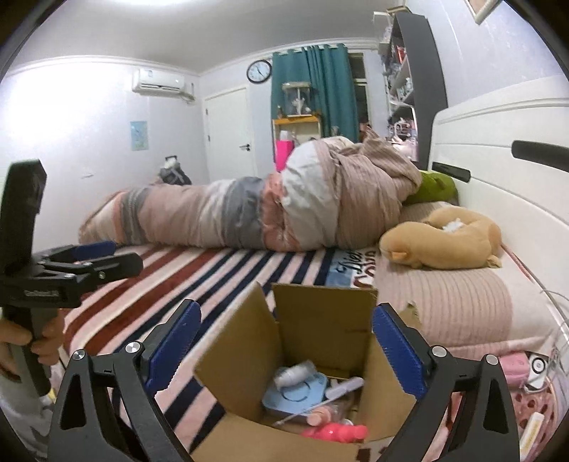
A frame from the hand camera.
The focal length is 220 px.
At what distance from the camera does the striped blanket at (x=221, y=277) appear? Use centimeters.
Roughly 63.4cm

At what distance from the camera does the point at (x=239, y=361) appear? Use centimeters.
Roughly 21.1cm

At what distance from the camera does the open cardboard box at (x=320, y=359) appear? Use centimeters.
Roughly 29.7cm

